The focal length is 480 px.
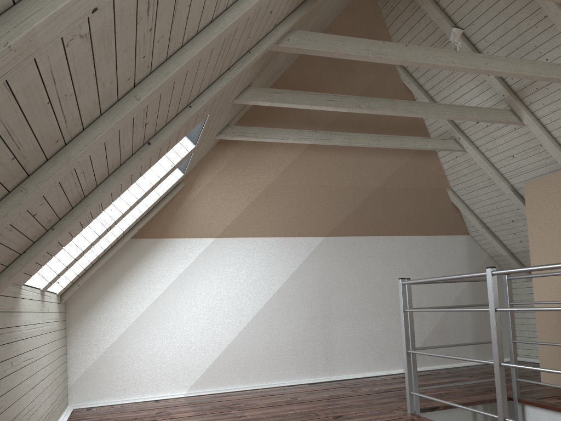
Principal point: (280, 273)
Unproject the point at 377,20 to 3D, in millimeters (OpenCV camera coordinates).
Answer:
(706, -1838, 3500)

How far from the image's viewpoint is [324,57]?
3537 millimetres

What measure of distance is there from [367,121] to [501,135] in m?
1.01

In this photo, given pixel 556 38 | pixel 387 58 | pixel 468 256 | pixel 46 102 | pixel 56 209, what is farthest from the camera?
pixel 468 256

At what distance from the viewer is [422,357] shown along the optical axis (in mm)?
4606

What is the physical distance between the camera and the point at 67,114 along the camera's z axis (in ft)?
3.64

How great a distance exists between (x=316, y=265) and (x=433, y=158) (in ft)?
4.61

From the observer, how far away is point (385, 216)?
4.47 m

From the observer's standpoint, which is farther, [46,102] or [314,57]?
[314,57]

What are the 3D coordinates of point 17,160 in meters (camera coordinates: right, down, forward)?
(-0.60, -0.26, 1.10)

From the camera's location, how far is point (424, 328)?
15.2ft

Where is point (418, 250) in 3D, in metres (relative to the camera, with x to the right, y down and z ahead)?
(1.35, -0.22, 4.69)

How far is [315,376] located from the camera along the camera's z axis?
168 inches

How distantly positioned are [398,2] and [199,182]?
1906mm

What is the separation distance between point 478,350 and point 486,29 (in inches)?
117

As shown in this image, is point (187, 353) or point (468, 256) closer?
point (187, 353)

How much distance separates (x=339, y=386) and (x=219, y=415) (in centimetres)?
122

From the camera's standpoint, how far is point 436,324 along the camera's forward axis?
4.68 metres

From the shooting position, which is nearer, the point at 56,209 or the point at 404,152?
the point at 56,209

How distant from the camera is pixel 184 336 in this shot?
3.95 meters

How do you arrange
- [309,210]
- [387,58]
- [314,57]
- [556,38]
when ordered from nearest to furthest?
[387,58], [556,38], [314,57], [309,210]

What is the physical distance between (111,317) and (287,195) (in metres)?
1.74

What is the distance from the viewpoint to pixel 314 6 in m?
2.23
